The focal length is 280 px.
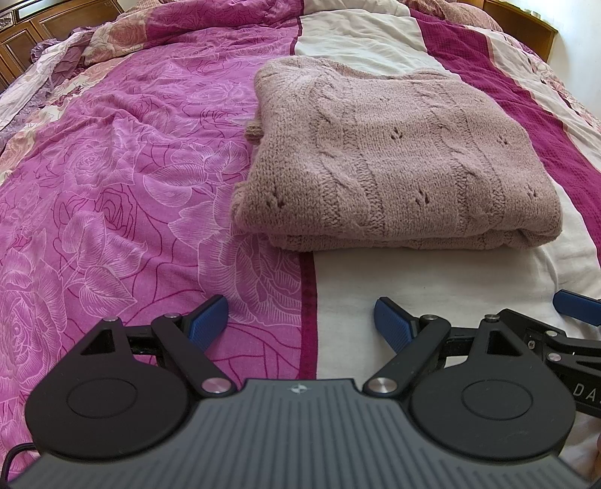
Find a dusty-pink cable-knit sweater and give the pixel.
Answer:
(394, 158)

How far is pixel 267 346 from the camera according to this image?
13.5cm

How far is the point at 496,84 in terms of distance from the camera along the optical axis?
0.352 meters

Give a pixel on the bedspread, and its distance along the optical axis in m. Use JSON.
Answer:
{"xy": [113, 188], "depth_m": 0.185}

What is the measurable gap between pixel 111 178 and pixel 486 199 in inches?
10.48

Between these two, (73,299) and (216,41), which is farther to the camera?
(216,41)

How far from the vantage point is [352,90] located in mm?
188

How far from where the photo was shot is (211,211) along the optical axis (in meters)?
0.180

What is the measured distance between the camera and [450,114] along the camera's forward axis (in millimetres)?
161

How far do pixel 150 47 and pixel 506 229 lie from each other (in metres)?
0.775

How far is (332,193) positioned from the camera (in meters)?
0.130

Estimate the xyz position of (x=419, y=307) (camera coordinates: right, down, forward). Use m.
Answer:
(0.068, 0.041, 0.148)

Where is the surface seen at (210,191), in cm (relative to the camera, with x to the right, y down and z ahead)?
(-6.4, -3.2, 19.0)

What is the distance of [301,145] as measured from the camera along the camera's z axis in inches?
5.40

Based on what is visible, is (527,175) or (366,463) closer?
(366,463)

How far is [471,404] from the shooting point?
46 millimetres

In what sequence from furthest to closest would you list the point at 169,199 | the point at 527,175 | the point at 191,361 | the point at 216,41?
the point at 216,41 > the point at 169,199 > the point at 527,175 > the point at 191,361

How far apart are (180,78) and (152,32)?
0.362 m

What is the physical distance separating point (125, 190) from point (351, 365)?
196mm
